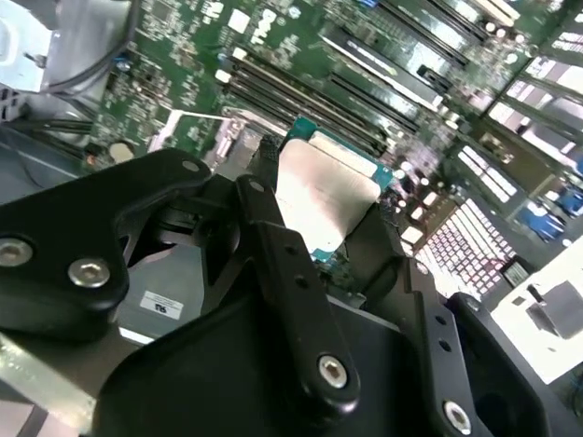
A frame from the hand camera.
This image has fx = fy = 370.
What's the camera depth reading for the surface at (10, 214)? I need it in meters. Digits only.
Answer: 0.07
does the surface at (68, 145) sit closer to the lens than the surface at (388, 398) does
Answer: no
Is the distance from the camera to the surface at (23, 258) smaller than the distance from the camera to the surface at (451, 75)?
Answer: yes
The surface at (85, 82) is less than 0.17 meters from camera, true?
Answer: no
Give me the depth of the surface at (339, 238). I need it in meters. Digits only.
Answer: 0.16
